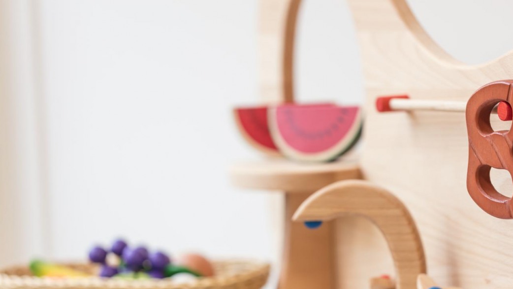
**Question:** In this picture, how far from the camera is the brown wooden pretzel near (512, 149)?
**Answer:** It's roughly 94.6 cm from the lens.

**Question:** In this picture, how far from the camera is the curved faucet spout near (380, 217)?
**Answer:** It's roughly 106.8 cm from the lens.

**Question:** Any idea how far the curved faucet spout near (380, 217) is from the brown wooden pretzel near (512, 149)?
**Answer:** About 15.7 cm.

